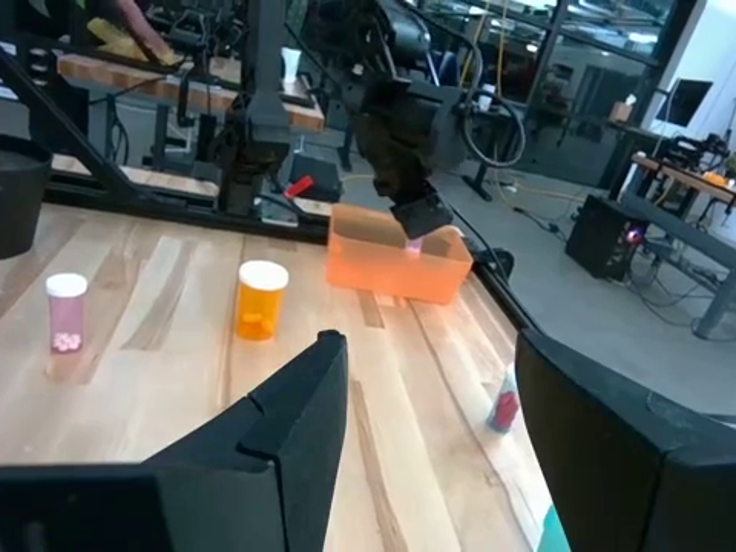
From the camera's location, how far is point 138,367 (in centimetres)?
41.6

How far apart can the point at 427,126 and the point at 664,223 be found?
3321mm

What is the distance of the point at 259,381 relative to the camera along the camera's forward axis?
435 mm

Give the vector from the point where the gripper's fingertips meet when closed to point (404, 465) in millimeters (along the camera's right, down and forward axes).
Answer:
(12, 129, 277)

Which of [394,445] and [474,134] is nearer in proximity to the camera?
[394,445]

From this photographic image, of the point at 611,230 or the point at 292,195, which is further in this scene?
the point at 611,230

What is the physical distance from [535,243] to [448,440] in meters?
3.575

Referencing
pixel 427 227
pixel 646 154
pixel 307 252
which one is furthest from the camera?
pixel 646 154

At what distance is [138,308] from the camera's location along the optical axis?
486 mm

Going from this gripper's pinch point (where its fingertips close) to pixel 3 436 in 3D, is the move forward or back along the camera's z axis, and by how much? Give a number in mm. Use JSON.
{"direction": "forward", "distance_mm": 222}

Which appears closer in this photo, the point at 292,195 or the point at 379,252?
the point at 379,252

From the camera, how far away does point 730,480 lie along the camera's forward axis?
0.047 m

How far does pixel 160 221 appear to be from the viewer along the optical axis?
26.31 inches

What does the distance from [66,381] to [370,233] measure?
0.408m

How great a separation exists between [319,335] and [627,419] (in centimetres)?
46.1

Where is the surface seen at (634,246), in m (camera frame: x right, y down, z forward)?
(1.818, -0.205, 3.299)

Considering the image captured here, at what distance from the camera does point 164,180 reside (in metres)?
0.773

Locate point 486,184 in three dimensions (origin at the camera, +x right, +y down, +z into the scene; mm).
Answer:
(1208, -926, 4990)

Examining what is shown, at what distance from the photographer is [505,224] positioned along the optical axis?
158.54 inches

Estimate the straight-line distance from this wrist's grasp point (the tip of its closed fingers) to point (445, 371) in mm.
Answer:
417

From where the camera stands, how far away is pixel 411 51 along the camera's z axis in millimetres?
475

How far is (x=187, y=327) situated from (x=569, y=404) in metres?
0.449

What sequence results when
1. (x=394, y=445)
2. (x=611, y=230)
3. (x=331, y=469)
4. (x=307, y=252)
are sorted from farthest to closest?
(x=611, y=230) > (x=307, y=252) > (x=394, y=445) > (x=331, y=469)

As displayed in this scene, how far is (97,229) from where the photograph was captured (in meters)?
0.609

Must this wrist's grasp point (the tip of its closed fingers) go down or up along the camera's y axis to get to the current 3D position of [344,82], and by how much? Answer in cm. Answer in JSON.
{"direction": "up", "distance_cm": 21.1}

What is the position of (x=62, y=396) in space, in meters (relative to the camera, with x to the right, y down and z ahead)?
(-0.220, 0.087, 0.370)

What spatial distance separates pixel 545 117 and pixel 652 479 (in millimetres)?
5502
